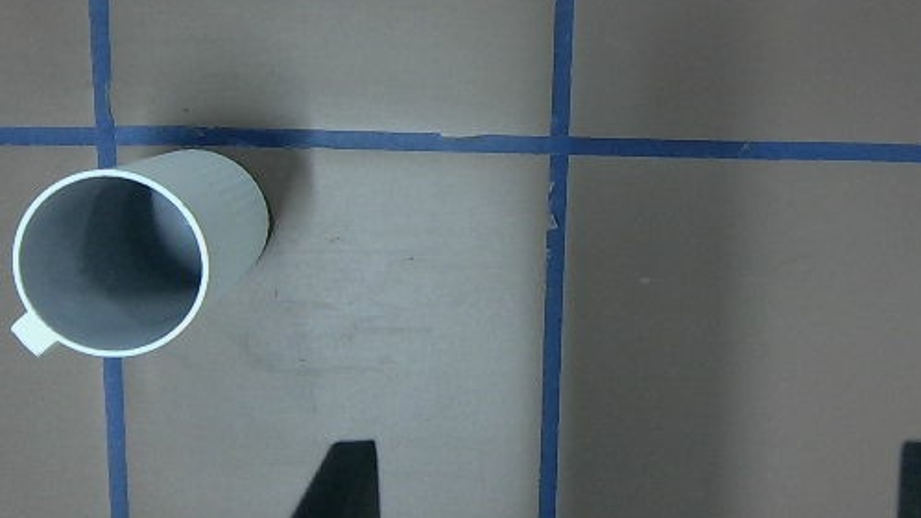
How far is the cup @ [120, 253] displaced sideways from the gripper fingers? Tell me briefly.
=> Approximately 24.3 cm left.
Please estimate how far the cup @ [120, 253] lies ahead of the gripper tips along its pointing axis. Tell me briefly.
=> 28.1 cm or so.
